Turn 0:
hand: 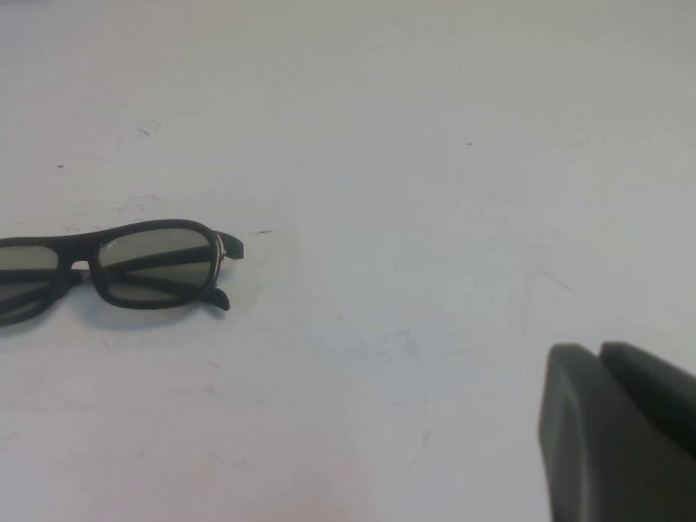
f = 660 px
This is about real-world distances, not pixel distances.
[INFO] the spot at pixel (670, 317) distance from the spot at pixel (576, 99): 0.184 m
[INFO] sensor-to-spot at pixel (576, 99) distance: 0.439 m
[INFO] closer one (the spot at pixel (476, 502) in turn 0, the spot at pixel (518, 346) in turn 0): The spot at pixel (476, 502) in turn 0
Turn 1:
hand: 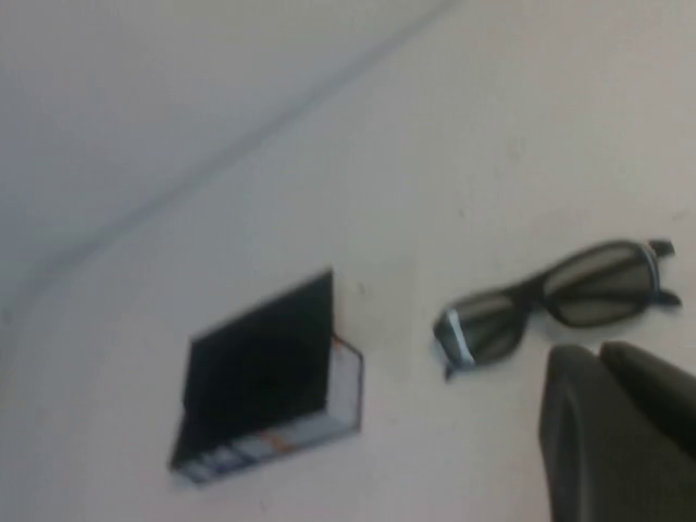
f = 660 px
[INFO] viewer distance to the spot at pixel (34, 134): 0.796 m
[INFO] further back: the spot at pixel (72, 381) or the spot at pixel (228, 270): The spot at pixel (72, 381)
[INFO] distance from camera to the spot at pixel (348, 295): 0.549 m
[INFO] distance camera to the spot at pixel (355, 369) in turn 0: 0.289 m
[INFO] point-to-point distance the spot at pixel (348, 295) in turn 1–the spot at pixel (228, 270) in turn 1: 0.205 m
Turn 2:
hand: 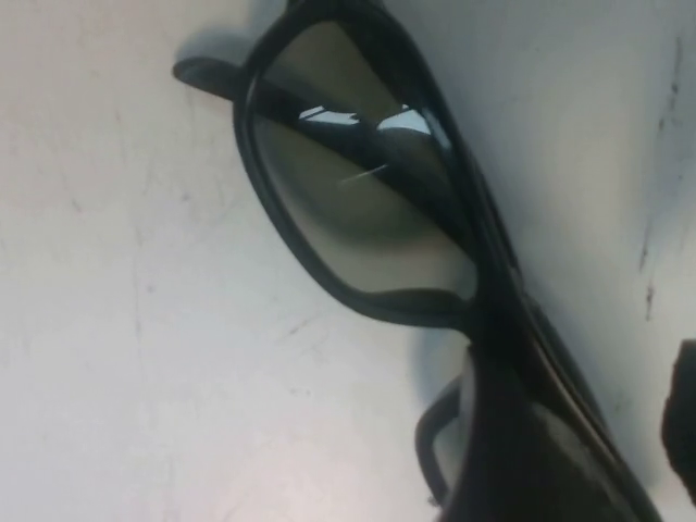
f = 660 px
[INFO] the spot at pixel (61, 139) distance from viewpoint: 0.139 m
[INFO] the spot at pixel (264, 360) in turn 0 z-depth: 0.296 m
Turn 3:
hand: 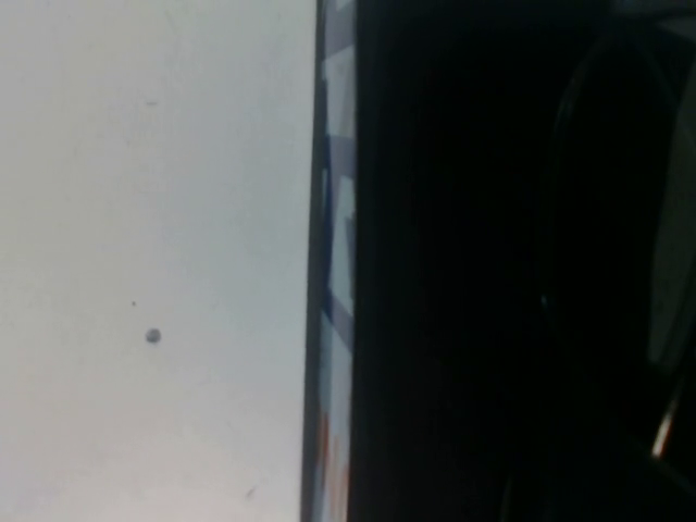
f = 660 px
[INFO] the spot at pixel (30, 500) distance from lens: 0.157 m
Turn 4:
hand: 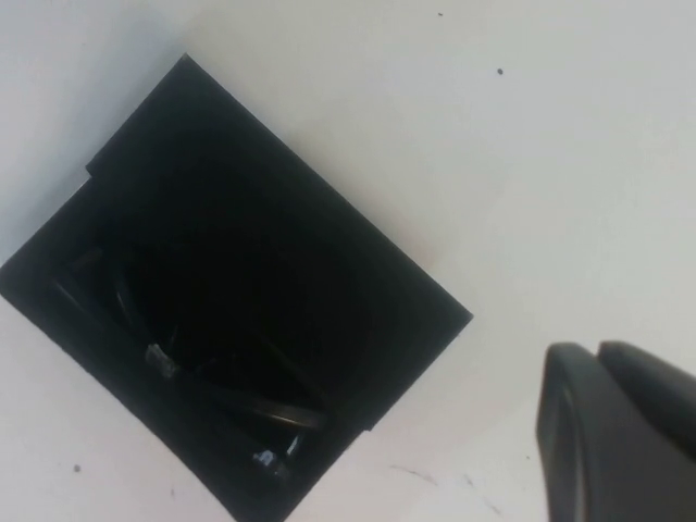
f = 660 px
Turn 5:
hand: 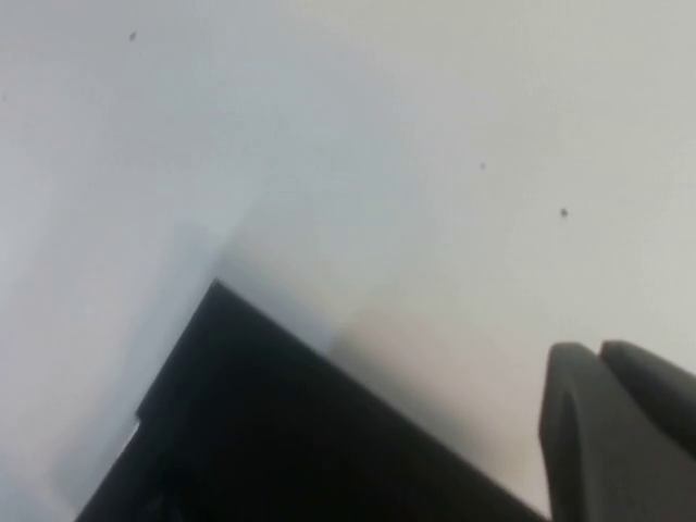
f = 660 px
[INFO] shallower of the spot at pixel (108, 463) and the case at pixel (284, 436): The case at pixel (284, 436)
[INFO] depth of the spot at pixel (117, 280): 0.408 m
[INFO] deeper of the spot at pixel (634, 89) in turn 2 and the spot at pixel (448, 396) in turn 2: The spot at pixel (448, 396) in turn 2
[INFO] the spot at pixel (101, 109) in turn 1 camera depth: 0.774 m
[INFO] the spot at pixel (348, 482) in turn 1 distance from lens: 0.435 m
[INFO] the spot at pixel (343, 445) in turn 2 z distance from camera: 0.163 m
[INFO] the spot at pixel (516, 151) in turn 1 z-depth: 0.513 m
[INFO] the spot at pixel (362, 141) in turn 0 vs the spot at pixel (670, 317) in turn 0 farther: The spot at pixel (362, 141) in turn 0
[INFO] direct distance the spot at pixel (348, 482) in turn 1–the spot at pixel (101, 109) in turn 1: 0.552 m
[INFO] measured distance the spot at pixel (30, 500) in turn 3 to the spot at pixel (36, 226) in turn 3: 0.065 m
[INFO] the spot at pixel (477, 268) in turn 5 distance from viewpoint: 0.350 m
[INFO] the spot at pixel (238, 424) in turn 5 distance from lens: 0.299 m
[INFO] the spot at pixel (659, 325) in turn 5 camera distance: 0.320 m
